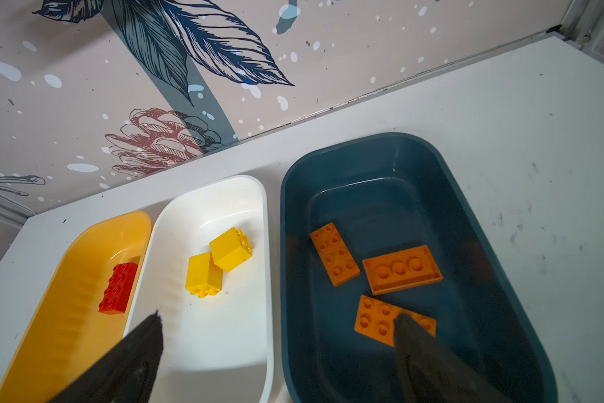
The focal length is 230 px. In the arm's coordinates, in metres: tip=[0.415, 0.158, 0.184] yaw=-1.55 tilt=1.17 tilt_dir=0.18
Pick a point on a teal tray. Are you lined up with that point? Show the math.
Teal tray: pixel (447, 177)
Spot straight below the gripper: (341, 363)
Error right in the picture ≈ 0.125 m
Error up in the picture ≈ 0.123 m
Picture right, in the arm's axes = (cos(yaw), sin(yaw)) = (cos(-1.55), sin(-1.55)) = (0.021, -1.000)
Picture up, in the arm's axes = (-sin(yaw), cos(yaw)) = (1.000, 0.021)
Move = error right · picture right + error up · picture up = 0.125 · (0.021, -1.000) + 0.123 · (1.000, 0.021) = (0.126, -0.122) m
Goal = tip + move = (0.415, 0.158) + (0.126, -0.122) = (0.541, 0.036) m
Length of the move = √(0.126² + (-0.122)²) = 0.175 m
Lined up (within 0.02 m)? 0.175 ≥ 0.02, so no
